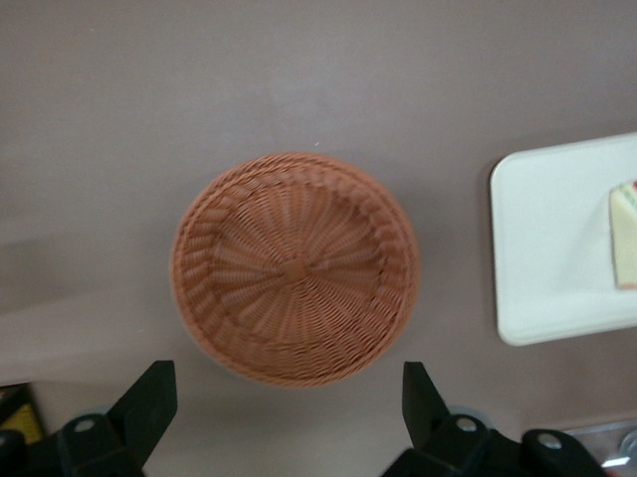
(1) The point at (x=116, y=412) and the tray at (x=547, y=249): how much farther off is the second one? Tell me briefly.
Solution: Roughly 40.4 cm farther from the camera.
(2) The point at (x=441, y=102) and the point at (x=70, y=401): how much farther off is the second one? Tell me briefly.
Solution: Roughly 7.8 cm farther from the camera.
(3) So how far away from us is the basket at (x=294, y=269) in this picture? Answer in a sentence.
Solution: Its depth is about 49.9 cm.
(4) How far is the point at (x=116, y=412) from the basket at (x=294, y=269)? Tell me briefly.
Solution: Roughly 38.7 cm in a straight line.
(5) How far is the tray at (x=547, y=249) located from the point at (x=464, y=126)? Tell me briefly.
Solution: Estimated: 20.4 cm.
